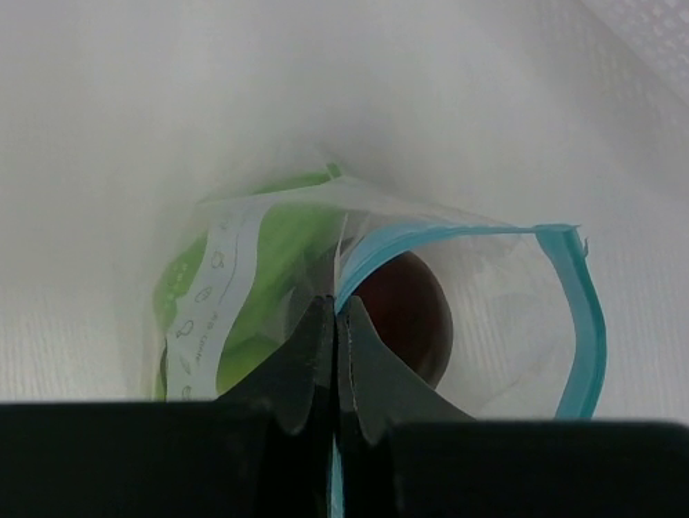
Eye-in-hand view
what's the real distance the spot at (x=40, y=207) to the spot at (x=78, y=274)
[meters] It's about 0.042 meters.
Estimate depth: the spot at (x=323, y=118). [meters] It's 0.311 meters away.
Work out how far the spot at (x=381, y=402) is from the spot at (x=196, y=122). [meters] My estimate is 0.260 meters.
Could you estimate how far the spot at (x=381, y=402) is from the camera, in meters? Approximately 0.079 meters.
